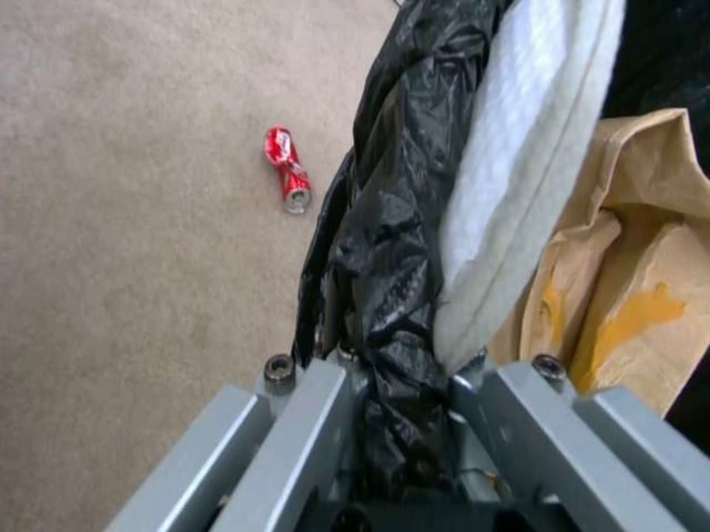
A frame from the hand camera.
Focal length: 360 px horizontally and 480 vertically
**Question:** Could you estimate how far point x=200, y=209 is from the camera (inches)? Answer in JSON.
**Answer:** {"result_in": 24.0}

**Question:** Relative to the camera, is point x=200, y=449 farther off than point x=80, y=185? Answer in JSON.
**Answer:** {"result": false}

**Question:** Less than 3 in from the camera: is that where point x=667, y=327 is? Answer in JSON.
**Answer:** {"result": false}

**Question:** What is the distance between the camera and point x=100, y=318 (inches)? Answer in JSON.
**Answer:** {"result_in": 18.5}

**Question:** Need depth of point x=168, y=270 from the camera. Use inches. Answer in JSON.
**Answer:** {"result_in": 21.3}

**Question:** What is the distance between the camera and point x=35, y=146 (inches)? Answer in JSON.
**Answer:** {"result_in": 20.9}

